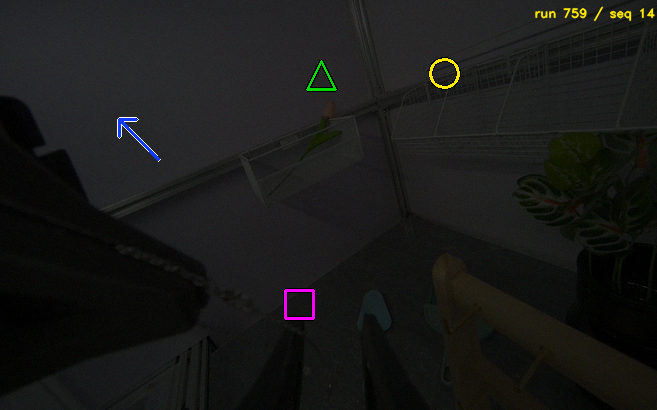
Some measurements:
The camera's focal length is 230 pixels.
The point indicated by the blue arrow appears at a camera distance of 47.0cm.
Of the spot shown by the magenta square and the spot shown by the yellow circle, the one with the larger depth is the spot shown by the magenta square.
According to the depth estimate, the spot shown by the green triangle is 64.6cm from the camera.
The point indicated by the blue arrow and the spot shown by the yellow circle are 70.5cm apart.
